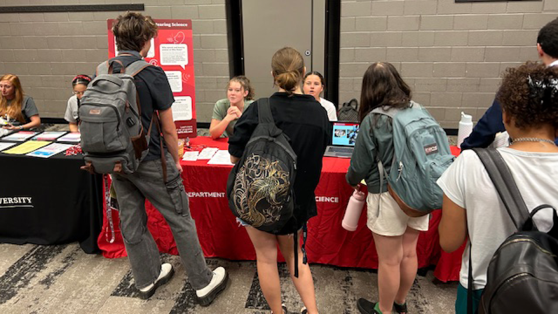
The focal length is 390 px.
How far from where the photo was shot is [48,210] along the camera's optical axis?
105 inches

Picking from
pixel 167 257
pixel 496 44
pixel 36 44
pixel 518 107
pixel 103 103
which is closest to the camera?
pixel 518 107

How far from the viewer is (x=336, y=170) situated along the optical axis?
222 cm

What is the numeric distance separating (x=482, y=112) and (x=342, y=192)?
135 inches

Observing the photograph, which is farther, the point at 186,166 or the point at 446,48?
the point at 446,48

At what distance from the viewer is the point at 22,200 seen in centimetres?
266

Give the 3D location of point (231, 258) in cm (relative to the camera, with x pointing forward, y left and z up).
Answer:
(255, 31, -66)

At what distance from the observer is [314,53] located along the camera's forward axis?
192 inches

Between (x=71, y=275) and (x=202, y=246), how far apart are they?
819 millimetres

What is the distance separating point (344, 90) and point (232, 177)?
3.60 meters

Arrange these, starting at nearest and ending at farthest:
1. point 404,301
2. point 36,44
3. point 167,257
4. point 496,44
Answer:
point 404,301 < point 167,257 < point 496,44 < point 36,44

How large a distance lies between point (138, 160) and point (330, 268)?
1.35m

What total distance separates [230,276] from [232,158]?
1.05m

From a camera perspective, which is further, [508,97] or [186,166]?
[186,166]

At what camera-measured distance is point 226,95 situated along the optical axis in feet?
16.7

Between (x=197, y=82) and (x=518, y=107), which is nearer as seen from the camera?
(x=518, y=107)

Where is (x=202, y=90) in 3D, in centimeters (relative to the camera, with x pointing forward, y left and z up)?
(524, 102, 89)

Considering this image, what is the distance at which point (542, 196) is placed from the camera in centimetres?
99

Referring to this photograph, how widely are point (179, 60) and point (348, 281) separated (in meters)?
1.89

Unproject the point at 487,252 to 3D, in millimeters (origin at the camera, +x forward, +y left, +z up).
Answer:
(1119, -594, -273)

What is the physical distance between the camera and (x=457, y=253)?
7.23 ft

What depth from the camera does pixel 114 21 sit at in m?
2.30

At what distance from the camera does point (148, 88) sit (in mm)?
1812
